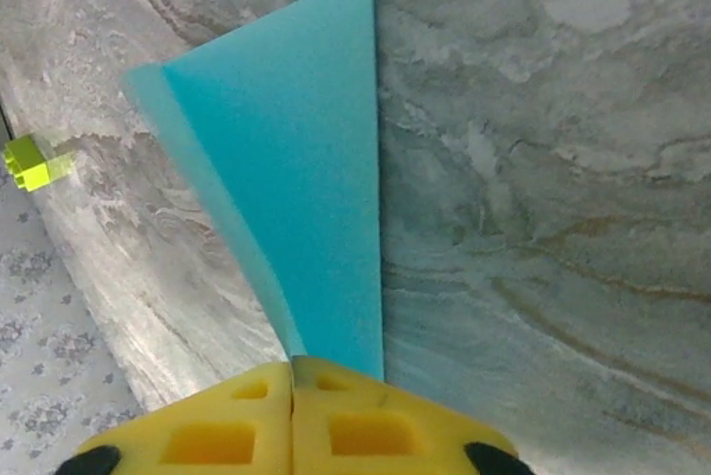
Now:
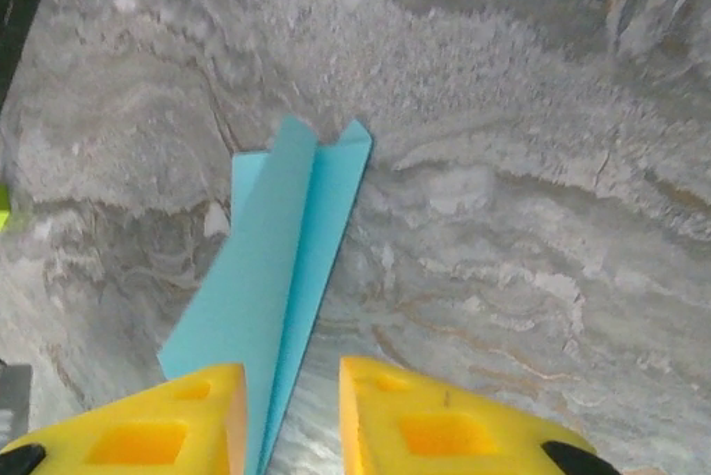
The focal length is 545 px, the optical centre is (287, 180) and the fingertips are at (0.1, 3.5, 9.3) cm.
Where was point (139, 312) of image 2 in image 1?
[188, 259]
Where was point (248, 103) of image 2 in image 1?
out of view
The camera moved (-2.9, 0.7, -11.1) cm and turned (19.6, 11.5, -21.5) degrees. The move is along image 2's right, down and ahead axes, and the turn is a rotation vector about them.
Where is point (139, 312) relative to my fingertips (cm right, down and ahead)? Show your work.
In image 1: (188, 259)
Lens distortion: small
Corrected for the turn = (188, 259) rotated by (-19.6, -11.5, 21.5) degrees = (-13, 401)
Disparity in x = -13 − 139 = -152 px
Pixels from centre = -13 − 287 = -300 px
Depth = (focal length × move right − pixels from centre × move ahead) ÷ disparity = (545 × (-2.9) − (-300) × (-11.1)) ÷ (-152) = (-1580.5 − 3330) ÷ (-152) = -4910.5 ÷ (-152) = 32.3 cm
Right of the camera = (x − centre x) × depth ÷ focal length = (139 − 287) × 32.3 ÷ 545 = -8.8 cm
Down from the camera = (y − centre y) × depth ÷ focal length = (312 − 180) × 32.3 ÷ 545 = 7.8 cm
From the fingertips = (right, down, depth) − fingertips = (-8.8, 7.8, 32.3) − (0.1, 3.5, 9.3) = (-8.9, 4.3, 23.0) cm
Would the fingertips close on that exact spot? no
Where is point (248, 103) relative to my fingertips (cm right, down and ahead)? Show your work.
In image 1: out of view, so can't triangulate
Depth by eye ≈ 26.6 cm
Right of the camera = (x − centre x) × depth ÷ focal length = (248 − 287) × 26.6 ÷ 545 = -1.9 cm
Down from the camera = (y − centre y) × depth ÷ focal length = (103 − 180) × 26.6 ÷ 545 = -3.8 cm
From the fingertips = (right, down, depth) − fingertips = (-1.9, -3.8, 26.6) − (0.1, 3.5, 9.3) = (-2.0, -7.3, 17.3) cm
Would the fingertips close on that exact spot? no
